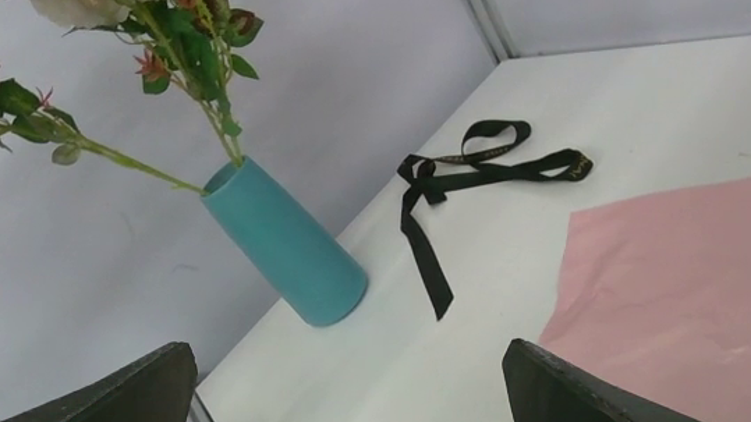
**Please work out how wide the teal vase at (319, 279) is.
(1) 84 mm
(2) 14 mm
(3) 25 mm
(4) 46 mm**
(1) 84 mm

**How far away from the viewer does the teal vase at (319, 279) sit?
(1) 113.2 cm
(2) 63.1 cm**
(2) 63.1 cm

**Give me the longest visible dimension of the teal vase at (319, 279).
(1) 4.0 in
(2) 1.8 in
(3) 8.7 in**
(3) 8.7 in

